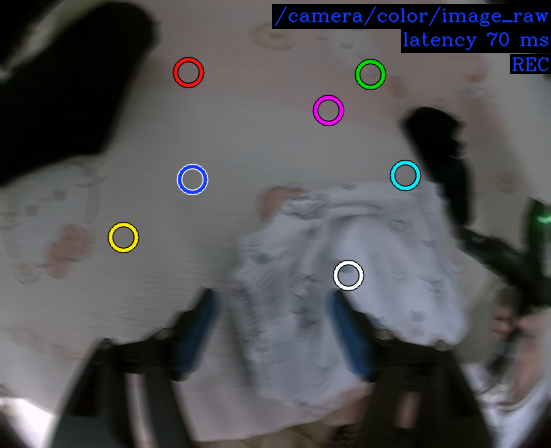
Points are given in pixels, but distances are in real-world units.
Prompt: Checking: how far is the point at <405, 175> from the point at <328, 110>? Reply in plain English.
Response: Straight-line distance, the point at <405, 175> to the point at <328, 110>: 14.7 cm.

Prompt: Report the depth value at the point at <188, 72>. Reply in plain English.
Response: The z-distance from the camera to the point at <188, 72> is 18.0 cm.

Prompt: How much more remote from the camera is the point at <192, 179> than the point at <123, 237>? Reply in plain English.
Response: Along the optical axis, the point at <192, 179> is offset behind the point at <123, 237> by 3.0 cm.

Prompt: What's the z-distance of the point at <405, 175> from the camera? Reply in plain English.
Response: The range from the camera to the point at <405, 175> is 26.2 cm.

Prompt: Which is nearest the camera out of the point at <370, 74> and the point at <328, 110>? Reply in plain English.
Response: Of the point at <328, 110> and the point at <370, 74>, the one nearer the lens is the point at <328, 110>.

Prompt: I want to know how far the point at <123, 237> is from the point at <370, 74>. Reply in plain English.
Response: The Euclidean distance from the point at <123, 237> to the point at <370, 74> measures 45.3 cm.

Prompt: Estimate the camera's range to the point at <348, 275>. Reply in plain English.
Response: In camera coordinates, the point at <348, 275> has a depth of 14.5 cm.

